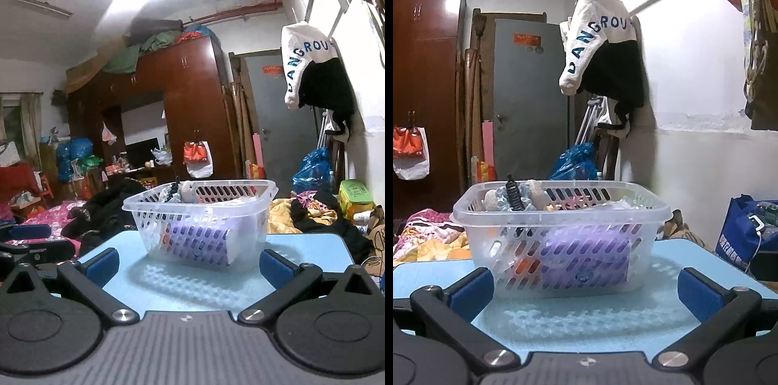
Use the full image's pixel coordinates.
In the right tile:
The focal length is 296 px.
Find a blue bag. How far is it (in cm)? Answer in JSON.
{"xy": [747, 235], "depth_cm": 74.2}
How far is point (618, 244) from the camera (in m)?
0.37
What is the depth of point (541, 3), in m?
2.58
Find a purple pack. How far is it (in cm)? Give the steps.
Location: (585, 259)
Edges: (539, 258), (629, 255)
Apparent size = sqrt((629 - 539)^2 + (258 - 255)^2) = 90 px
Physical size ≈ 11.5 cm
Depth = focal length * physical size / apparent size = 296 * 11.5 / 90 = 37.8 cm
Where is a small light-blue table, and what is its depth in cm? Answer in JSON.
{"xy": [585, 318], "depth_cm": 34.6}
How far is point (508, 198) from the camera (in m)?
0.42
